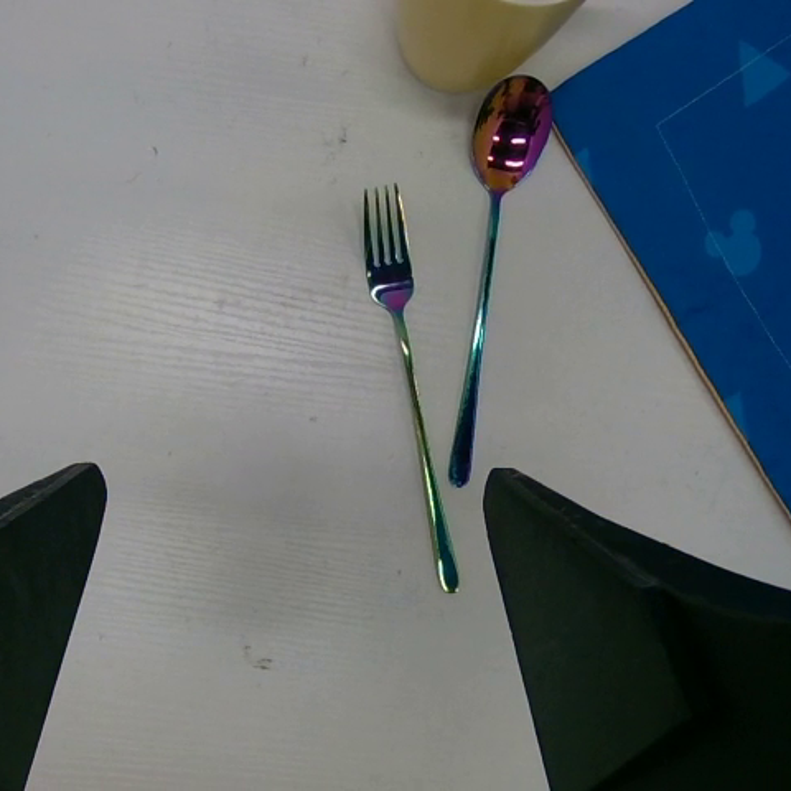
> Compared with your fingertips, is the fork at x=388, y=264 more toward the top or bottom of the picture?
The fork at x=388, y=264 is closer to the top edge than the fingertips.
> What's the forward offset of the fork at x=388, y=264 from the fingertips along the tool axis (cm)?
The fork at x=388, y=264: 18.4 centimetres.
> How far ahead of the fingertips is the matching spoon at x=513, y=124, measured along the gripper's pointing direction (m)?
Close to 0.225 metres.
